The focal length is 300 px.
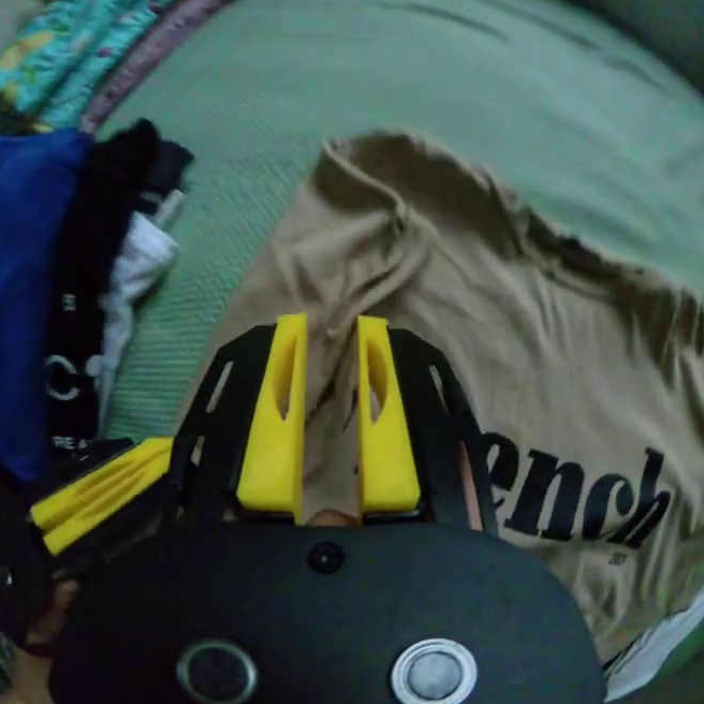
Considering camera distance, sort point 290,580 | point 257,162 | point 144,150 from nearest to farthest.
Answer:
point 290,580
point 144,150
point 257,162

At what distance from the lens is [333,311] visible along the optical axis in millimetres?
210

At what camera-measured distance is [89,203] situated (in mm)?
135

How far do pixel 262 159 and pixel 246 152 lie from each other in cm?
2.3

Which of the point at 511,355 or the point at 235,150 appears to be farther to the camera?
the point at 235,150

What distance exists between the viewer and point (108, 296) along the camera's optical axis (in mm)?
174

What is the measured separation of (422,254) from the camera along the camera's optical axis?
215 mm

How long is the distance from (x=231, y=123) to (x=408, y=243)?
0.240 metres

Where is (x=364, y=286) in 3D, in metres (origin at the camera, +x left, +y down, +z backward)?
(-0.009, -0.048, -0.213)

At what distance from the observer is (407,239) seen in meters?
0.215

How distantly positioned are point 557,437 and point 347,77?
1.356 feet

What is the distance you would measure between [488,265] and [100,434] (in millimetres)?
364

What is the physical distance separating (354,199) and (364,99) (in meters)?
0.144

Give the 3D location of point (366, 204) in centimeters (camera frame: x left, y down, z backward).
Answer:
(-1.2, -11.5, -21.8)

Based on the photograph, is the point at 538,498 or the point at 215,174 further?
the point at 215,174

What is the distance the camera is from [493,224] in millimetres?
207

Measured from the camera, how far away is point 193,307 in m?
0.220

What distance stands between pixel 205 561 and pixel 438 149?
26.0 cm

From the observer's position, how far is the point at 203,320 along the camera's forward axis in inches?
8.59

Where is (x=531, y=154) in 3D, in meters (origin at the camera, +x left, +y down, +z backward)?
(-0.181, -0.191, -0.228)

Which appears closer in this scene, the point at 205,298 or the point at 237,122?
the point at 205,298

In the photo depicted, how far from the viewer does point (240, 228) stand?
0.228 m

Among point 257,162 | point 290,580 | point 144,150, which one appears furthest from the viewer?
point 257,162
